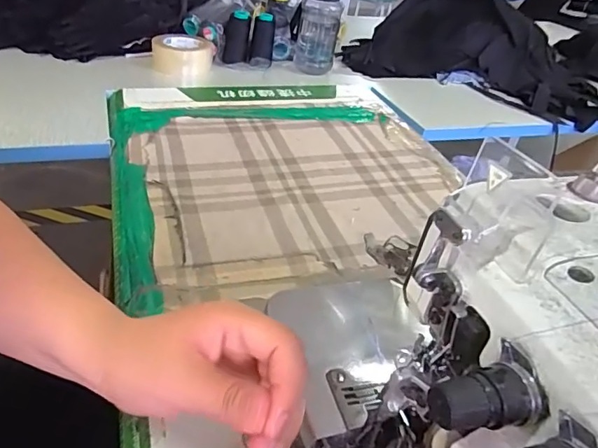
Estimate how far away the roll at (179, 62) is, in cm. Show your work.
Opposite edges: (151, 58), (213, 58)
Real span ~ 13.1 cm
Span in pixels = 213 - 151 = 62 px
Focal length ~ 470 px
Distance from the camera = focal length * real span / span in pixels = 470 * 13.1 / 62 = 99.3 cm
